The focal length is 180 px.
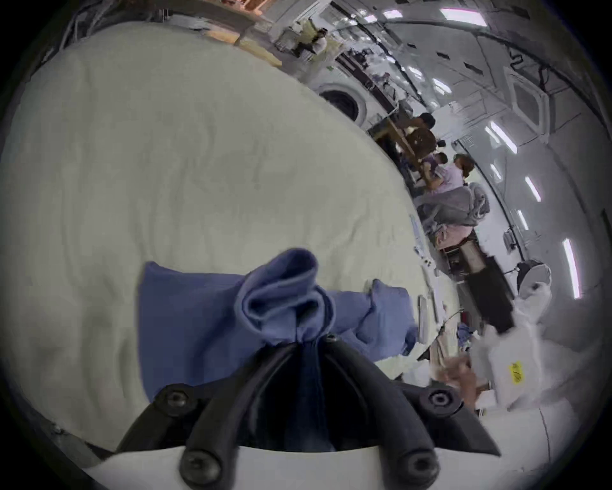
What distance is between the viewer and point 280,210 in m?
0.25

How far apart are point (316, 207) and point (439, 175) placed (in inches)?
59.33

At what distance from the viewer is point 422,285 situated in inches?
23.60

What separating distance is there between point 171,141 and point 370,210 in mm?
456

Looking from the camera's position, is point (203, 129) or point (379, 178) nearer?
point (203, 129)

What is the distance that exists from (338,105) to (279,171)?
3.848 ft

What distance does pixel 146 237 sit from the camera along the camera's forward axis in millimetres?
125

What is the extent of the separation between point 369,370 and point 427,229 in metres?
1.64

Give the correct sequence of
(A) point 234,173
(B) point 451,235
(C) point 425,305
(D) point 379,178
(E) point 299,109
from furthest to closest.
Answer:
(B) point 451,235 > (D) point 379,178 > (C) point 425,305 > (E) point 299,109 > (A) point 234,173

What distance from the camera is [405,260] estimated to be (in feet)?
1.75

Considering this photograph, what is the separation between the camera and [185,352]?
0.355 ft

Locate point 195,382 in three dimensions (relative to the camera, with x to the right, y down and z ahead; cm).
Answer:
(-9.0, 11.1, 10.1)

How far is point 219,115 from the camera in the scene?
9.09 inches

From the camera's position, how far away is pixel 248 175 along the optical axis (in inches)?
9.14

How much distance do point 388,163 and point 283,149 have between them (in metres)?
0.95

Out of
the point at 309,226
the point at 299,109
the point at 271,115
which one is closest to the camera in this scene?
the point at 309,226

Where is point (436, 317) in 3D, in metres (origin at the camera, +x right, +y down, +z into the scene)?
(0.560, 0.310, 0.614)

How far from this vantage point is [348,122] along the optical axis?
0.78 m

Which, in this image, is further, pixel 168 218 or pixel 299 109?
pixel 299 109

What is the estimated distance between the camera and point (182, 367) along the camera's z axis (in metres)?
0.10

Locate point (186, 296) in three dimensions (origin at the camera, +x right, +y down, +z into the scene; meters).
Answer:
(-0.099, 0.042, 0.126)

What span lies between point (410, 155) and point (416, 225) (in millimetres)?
879

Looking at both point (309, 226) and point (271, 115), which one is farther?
point (271, 115)
